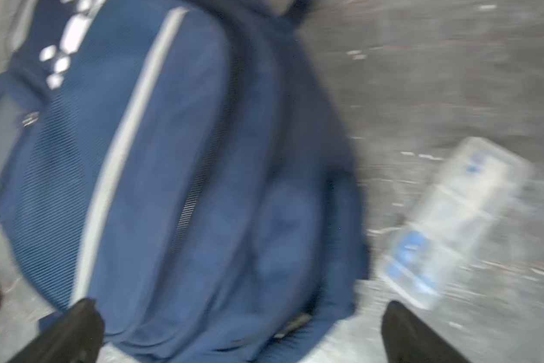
Q1. The bag at pixel x=166, y=138 - right of the hand or not? Write 1 for yes and 0 for no.
A1. 0

Q2. Would moving the gripper 30 cm in its pointing direction leave it still before the bag at pixel x=166, y=138? Write 1 for yes and 0 for no.
A2. 0

